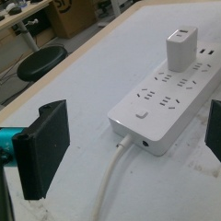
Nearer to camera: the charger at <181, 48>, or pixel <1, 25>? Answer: I'd say the charger at <181, 48>.
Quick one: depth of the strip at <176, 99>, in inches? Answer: Maybe 10.0 in.
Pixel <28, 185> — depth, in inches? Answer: Roughly 2.9 in from the viewpoint.
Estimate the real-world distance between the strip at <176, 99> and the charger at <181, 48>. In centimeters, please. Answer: Around 7.0 cm, point to point.
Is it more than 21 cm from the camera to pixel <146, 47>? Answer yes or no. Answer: Yes
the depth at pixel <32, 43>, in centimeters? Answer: The depth is 180.1 cm.
